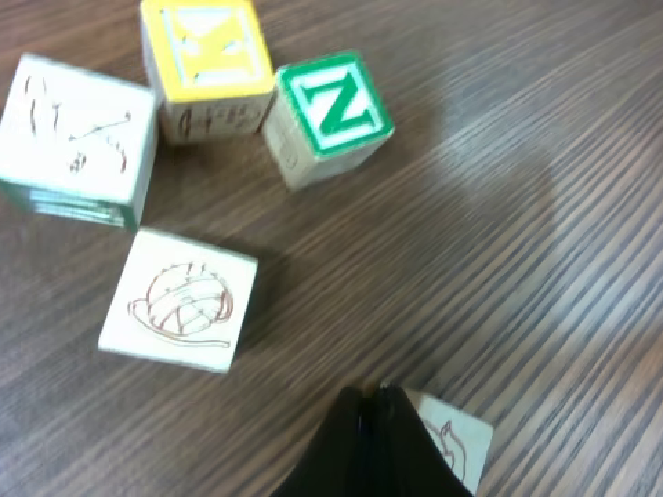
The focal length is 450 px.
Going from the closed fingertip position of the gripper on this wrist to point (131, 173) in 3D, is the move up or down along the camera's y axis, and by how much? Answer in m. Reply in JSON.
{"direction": "up", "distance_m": 0.052}

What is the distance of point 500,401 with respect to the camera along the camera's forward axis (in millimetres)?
172

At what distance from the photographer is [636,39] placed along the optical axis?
246mm

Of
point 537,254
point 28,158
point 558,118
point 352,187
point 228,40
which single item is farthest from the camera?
point 558,118

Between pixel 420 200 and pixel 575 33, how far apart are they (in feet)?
0.48

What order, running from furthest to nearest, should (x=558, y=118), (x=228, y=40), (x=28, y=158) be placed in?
(x=558, y=118) → (x=228, y=40) → (x=28, y=158)

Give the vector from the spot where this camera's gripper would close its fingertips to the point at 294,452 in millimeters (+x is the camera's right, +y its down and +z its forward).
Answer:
(-20, 31, 49)

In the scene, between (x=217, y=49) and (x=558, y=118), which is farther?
(x=558, y=118)

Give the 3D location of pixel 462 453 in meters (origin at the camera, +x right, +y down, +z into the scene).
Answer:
(0.039, 0.061, 0.130)

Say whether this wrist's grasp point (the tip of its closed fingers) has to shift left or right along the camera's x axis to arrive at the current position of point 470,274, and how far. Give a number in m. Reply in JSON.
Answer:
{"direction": "right", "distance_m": 0.048}

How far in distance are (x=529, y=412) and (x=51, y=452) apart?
16.3 cm

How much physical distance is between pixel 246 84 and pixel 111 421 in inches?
3.98

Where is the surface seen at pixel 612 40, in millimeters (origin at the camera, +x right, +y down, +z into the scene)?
(160, -118, 238)

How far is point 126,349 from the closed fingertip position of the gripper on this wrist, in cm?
5.8

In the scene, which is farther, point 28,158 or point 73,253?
point 73,253

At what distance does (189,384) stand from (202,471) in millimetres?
25

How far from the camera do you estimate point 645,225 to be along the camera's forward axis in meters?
0.22

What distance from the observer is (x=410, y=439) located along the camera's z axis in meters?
0.07

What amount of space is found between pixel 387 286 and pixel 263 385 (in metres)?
0.06

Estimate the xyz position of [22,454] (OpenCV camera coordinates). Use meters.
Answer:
(-0.079, 0.053, 0.122)

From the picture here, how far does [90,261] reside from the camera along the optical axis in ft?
0.44

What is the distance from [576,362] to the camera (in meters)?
0.19

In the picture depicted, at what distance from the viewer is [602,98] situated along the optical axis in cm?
22.6

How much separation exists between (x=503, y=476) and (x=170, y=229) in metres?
0.15

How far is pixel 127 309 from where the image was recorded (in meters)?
0.11

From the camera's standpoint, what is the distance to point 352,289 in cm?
16.0

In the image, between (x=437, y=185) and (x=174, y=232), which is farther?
(x=437, y=185)
